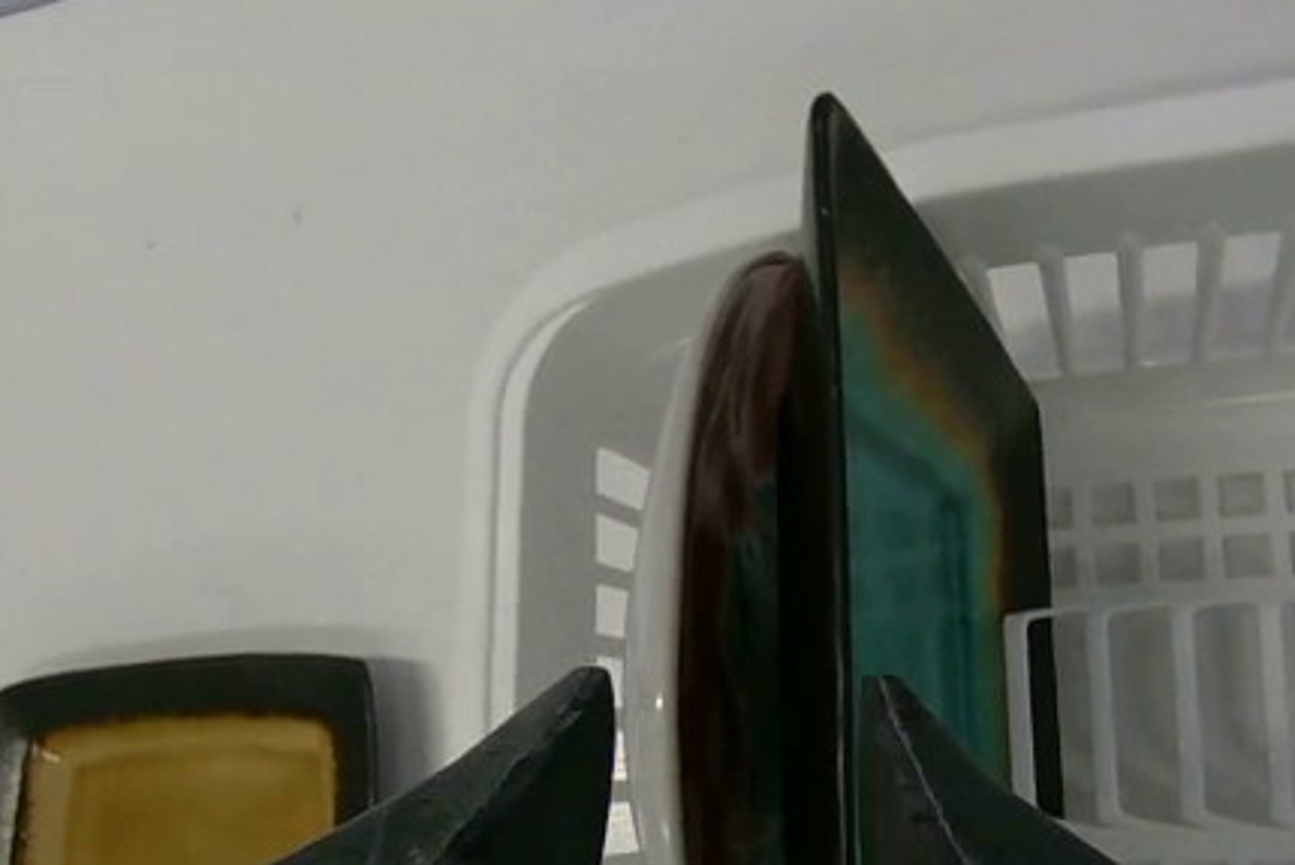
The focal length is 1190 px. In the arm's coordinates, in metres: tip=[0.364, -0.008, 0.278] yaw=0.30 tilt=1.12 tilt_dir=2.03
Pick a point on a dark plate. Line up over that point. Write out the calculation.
Dark plate: pixel (131, 782)
Spot straight below the gripper: (834, 727)
Offset right in the image ≈ -0.351 m
Offset up in the image ≈ -0.004 m
Image right, in the arm's axes = (cos(yaw), sin(yaw)) = (cos(0.30), sin(0.30)) = (0.955, 0.296)
Image up, in the arm's axes = (-sin(yaw), cos(yaw)) = (-0.296, 0.955)
Move = offset right × image right + offset up × image up = -0.351 × (0.955, 0.296) + (-0.004) × (-0.296, 0.955) = (-0.334, -0.108) m
Goal = tip + move = (0.364, -0.008) + (-0.334, -0.108) = (0.030, -0.116) m
Distance to move = √((-0.334)² + (-0.108)²) = 0.351 m
Lined up to begin with (within 0.02 m)? 0.351 ≥ 0.02, so no
